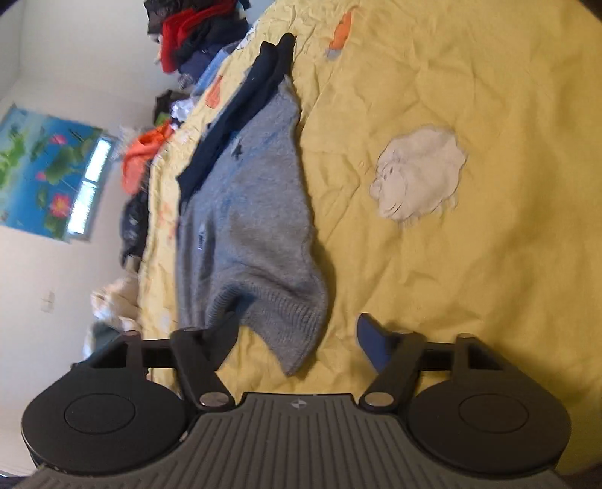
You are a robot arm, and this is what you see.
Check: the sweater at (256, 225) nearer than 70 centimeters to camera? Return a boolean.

true

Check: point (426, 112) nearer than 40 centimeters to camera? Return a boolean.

true

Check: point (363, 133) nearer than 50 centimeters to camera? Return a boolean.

true

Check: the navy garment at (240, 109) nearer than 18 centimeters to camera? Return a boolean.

false

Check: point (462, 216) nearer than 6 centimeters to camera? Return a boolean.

false

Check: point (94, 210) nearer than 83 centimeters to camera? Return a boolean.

false

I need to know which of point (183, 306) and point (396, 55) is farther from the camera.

point (183, 306)

